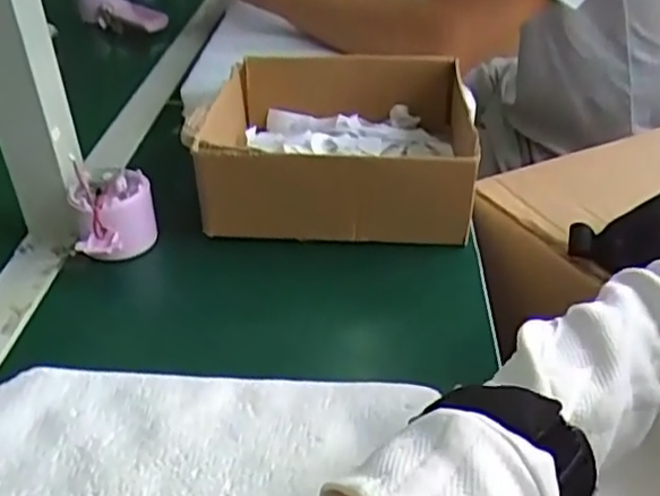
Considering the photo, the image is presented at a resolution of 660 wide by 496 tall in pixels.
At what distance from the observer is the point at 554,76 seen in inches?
30.06

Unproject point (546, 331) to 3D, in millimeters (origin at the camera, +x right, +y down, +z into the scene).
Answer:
(95, 37, 307)

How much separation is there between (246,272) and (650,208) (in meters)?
0.301

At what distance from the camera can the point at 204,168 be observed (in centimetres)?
48.6

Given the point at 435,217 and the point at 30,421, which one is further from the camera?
the point at 435,217

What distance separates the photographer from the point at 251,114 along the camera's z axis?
66.1 cm

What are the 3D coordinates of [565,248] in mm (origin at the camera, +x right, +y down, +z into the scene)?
(171, 0, 506)

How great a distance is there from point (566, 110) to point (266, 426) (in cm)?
63.0

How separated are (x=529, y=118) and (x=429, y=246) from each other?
425 millimetres

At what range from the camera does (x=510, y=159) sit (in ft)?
3.480

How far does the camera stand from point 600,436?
10.24 inches

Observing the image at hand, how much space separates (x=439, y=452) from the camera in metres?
0.232

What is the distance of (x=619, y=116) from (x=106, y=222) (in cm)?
65.9

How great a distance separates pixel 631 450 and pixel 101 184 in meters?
0.373

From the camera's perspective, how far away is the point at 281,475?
1.096 feet

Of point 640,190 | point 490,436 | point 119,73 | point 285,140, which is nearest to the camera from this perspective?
point 490,436

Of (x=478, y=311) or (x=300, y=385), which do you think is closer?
(x=300, y=385)

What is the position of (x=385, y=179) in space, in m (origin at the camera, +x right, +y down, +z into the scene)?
(0.037, -0.046, 0.468)

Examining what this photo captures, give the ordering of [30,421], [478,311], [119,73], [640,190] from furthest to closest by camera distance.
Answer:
[119,73] > [640,190] > [478,311] > [30,421]

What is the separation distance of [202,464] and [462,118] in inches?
13.30

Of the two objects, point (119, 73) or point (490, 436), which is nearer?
point (490, 436)

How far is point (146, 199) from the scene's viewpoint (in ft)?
1.636

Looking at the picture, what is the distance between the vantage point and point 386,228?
496mm
